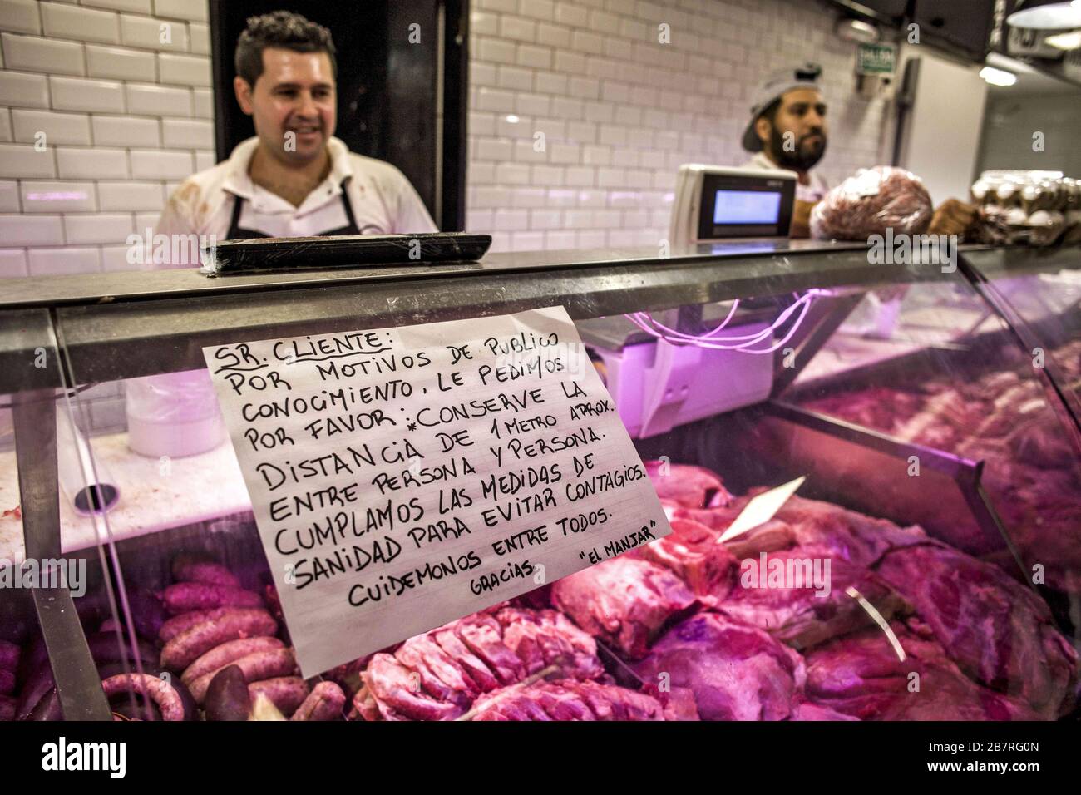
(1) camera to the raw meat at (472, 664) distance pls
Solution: 104.6 cm
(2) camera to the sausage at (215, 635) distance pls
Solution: 101.8 cm
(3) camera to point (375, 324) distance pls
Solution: 89.6 cm
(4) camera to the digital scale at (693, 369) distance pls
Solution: 137.3 cm
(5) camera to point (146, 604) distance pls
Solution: 101.4 cm
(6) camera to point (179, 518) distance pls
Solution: 105.5 cm
